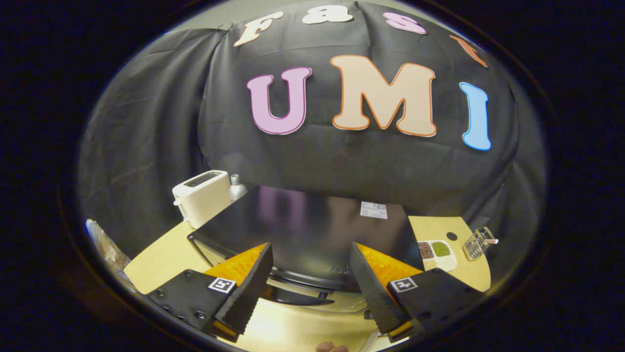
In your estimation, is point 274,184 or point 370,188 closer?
point 370,188

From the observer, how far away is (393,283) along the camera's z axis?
6.3 centimetres

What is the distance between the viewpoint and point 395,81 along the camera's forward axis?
360 mm

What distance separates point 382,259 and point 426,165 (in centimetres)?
49.6

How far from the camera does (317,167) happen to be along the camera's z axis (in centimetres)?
60.5

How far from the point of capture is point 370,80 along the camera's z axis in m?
0.384

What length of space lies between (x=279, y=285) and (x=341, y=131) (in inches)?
20.12

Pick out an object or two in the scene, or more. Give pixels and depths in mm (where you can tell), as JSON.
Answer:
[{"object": "toaster oven", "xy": [302, 230], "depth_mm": 211}, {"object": "white toaster", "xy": [202, 197], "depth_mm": 398}, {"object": "wire basket", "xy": [477, 243]}, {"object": "small bottle", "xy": [237, 187], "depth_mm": 415}, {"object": "divided dish", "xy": [436, 254], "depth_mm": 307}]

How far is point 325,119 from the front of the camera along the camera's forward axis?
1.664 ft

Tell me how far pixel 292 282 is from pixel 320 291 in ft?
0.097

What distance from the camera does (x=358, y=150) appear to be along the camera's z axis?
0.522 m

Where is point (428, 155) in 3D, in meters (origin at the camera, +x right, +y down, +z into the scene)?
(0.377, -0.105, 0.436)

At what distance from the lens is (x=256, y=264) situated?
95 millimetres

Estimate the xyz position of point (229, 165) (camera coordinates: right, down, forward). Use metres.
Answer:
(-0.435, -0.098, 0.720)

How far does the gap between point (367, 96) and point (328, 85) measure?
134 millimetres

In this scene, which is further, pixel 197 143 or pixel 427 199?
pixel 197 143

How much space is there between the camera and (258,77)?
19.31 inches
